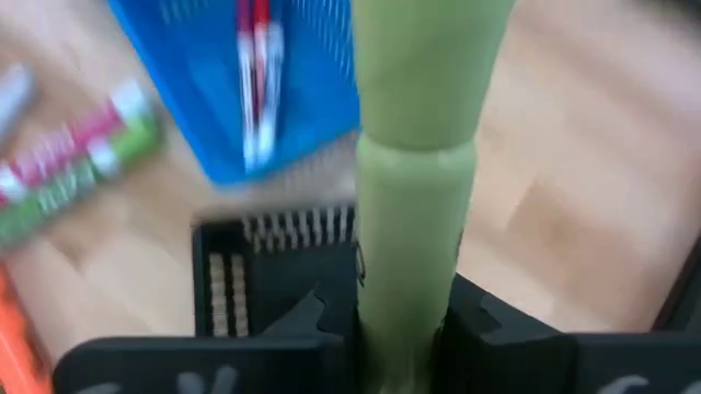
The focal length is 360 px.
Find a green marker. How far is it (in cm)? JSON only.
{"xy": [115, 153], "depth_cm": 20.7}
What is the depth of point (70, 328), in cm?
19.8
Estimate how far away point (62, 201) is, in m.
0.204
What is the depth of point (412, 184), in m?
0.048
